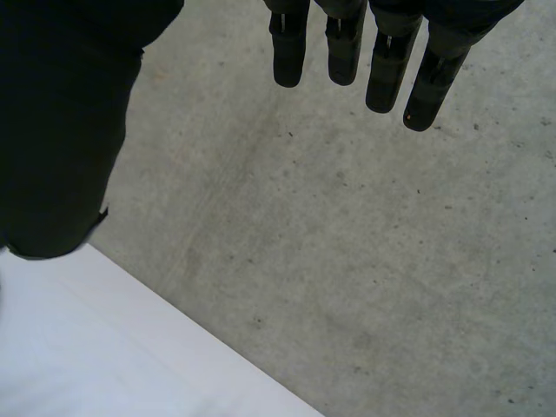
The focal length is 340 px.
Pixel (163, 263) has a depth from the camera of 72.4 centimetres.
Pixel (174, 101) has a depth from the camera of 74.2 centimetres.
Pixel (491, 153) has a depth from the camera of 60.0 centimetres.
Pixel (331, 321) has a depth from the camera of 64.2 centimetres.
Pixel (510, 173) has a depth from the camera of 59.2 centimetres.
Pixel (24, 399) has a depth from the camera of 34.4 centimetres.
